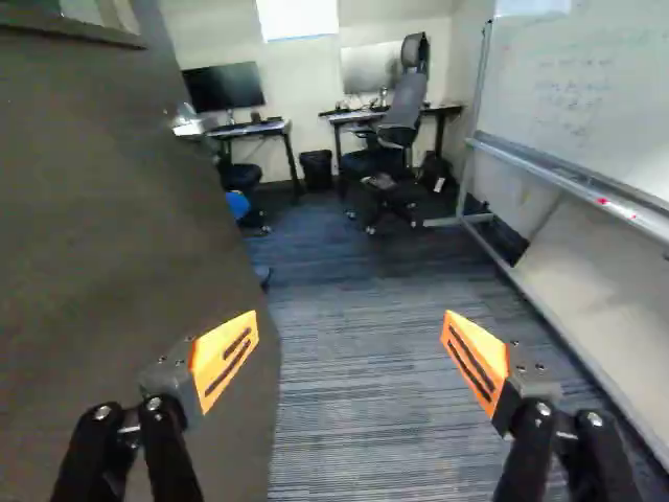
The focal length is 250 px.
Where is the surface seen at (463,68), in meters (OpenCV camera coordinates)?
(1.071, -1.715, 2.185)

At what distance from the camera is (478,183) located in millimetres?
2149

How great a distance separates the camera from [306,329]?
4.336ft

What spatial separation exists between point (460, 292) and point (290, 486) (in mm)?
1191

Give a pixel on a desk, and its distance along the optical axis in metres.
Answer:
[274, 127], 2.387 metres

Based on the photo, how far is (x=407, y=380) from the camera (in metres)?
1.052

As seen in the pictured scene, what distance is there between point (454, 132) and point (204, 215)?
264.6 cm

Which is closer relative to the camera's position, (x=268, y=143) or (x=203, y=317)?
(x=203, y=317)

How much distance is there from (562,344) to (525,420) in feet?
4.616

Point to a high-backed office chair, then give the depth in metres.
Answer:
[406, 115], 1.782 metres

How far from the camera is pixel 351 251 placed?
1883mm

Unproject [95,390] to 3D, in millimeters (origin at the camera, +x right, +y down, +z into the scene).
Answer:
(-315, 165, 310)

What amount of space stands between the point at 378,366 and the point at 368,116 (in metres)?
2.243

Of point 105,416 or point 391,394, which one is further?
point 391,394

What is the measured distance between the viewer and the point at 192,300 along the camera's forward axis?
0.560 metres

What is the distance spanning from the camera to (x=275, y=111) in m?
2.680

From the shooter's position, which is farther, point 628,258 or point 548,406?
point 628,258

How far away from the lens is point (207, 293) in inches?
24.67

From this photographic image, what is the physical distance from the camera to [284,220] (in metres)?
2.425
